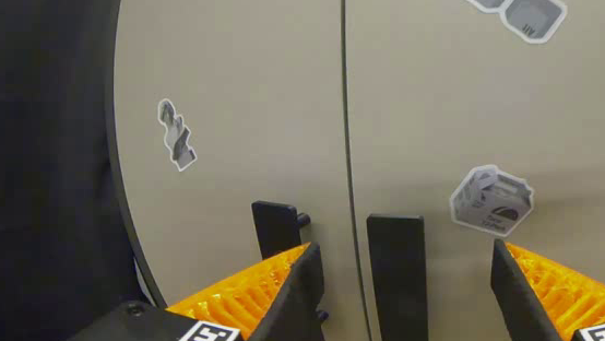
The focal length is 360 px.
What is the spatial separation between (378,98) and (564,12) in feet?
0.411

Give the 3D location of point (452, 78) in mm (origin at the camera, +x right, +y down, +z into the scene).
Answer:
(82, -57, 173)

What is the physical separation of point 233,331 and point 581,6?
232mm

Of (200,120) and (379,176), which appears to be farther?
(200,120)

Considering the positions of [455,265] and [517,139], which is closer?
[517,139]

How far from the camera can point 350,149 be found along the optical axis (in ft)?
0.703

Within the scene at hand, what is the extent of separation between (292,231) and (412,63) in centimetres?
13.0

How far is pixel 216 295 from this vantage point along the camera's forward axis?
0.389ft

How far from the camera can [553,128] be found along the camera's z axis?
5.99 inches

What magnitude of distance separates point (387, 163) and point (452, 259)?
0.081 metres

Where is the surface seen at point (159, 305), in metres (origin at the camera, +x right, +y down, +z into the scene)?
(-0.199, 0.205, 0.404)

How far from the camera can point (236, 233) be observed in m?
0.277

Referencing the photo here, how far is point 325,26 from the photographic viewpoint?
203 millimetres

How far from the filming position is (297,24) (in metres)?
0.213

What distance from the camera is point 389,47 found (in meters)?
0.187

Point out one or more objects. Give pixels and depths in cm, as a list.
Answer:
- shoe cabinet (419,60): 18.0 cm

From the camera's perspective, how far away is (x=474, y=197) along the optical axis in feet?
0.602

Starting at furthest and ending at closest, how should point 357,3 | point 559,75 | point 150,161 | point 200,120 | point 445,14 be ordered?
1. point 150,161
2. point 200,120
3. point 357,3
4. point 445,14
5. point 559,75
